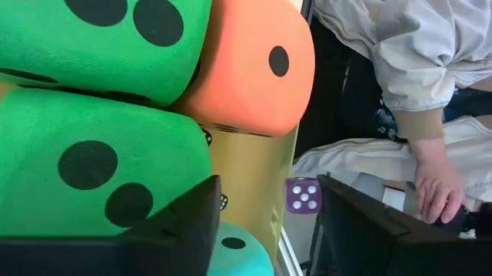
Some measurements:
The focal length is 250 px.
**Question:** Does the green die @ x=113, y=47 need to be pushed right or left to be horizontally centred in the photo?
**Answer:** right

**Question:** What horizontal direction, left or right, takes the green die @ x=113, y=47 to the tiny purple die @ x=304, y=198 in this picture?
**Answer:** right

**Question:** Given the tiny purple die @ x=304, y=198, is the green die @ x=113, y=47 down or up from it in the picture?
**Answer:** up

